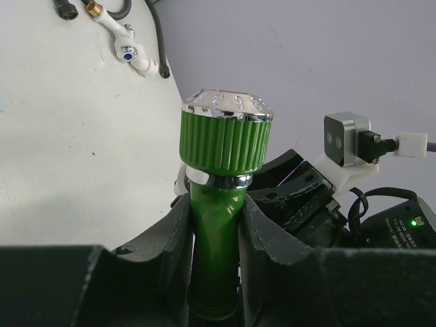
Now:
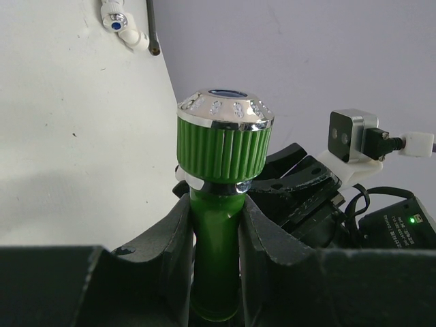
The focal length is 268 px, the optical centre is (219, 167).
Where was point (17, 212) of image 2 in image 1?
[48, 220]
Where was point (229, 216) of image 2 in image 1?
moved
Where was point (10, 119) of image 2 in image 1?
[41, 144]
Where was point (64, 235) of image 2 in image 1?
[86, 240]
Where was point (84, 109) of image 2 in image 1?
[102, 131]
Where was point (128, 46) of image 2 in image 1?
[140, 73]
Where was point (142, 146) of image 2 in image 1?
[155, 161]
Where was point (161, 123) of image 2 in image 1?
[172, 139]
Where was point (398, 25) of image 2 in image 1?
[395, 30]
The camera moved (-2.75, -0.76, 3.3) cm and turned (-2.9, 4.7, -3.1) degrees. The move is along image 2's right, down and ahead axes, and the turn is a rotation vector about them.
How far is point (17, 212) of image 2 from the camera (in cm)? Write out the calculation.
In image 1: (48, 220)
Lens distortion: small
Corrected for the turn = (48, 220) rotated by (2.9, -4.7, 3.1) degrees = (14, 198)
Parallax in y = 198 - 212 = -14 px
Pixels from centre = 198 - 167 = 31 px
Depth = (focal length * move down - pixels from centre * move ahead) / parallax = (268 * (-0.76) - 31 * 3.3) / (-14) = (-203.68 - 102.3) / (-14) = -305.98 / (-14) = 21.9 cm
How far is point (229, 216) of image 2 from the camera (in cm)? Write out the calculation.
In image 1: it moved, so can't triangulate
Estimated depth ≈ 11.3 cm
